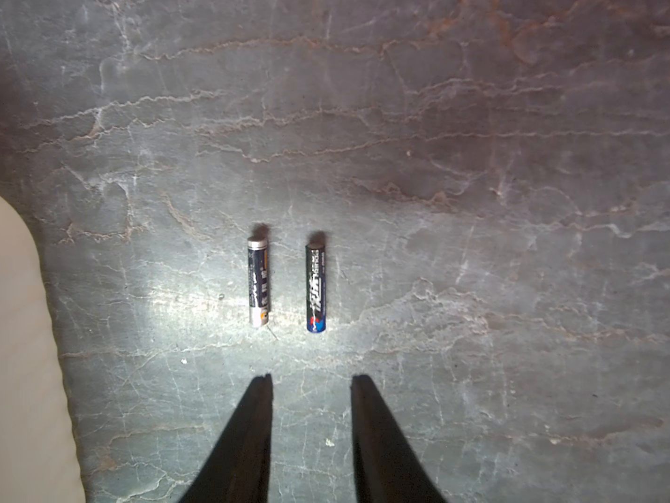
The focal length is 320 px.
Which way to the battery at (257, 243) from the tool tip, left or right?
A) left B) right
A) left
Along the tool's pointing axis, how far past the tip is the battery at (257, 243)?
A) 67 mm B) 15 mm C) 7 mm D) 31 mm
A) 67 mm
